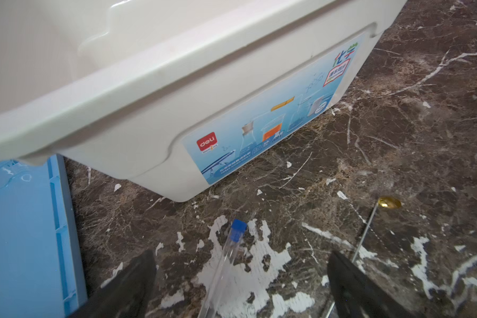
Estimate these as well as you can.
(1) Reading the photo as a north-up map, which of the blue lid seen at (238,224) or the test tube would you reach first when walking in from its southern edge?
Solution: the test tube
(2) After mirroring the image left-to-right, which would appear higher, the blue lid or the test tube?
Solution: the blue lid
